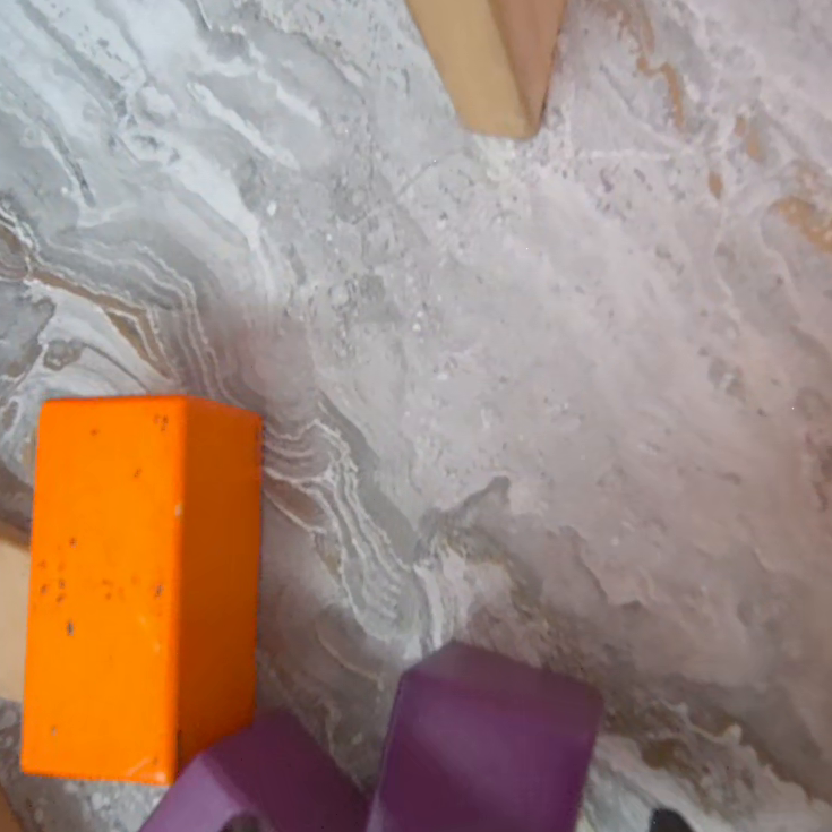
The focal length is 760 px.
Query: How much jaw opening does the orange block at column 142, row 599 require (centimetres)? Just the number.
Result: 3.8
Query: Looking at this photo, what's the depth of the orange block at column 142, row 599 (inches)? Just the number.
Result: 4.9
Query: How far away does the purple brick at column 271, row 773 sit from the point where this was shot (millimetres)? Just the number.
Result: 127
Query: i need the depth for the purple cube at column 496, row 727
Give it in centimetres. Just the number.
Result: 11.2
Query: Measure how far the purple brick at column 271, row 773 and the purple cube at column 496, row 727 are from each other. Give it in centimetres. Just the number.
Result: 4.2
